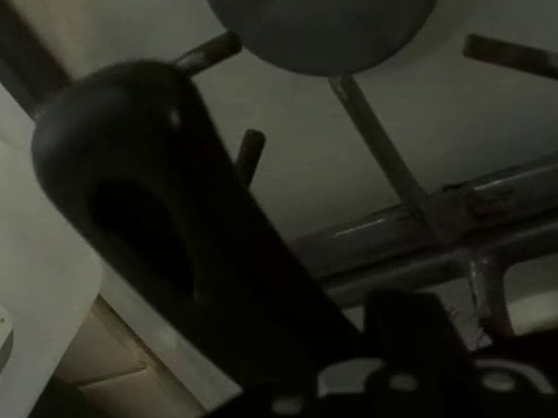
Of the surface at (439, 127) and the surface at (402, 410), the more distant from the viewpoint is the surface at (439, 127).
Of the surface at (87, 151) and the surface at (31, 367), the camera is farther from the surface at (31, 367).
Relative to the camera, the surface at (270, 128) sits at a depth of 0.329 m.
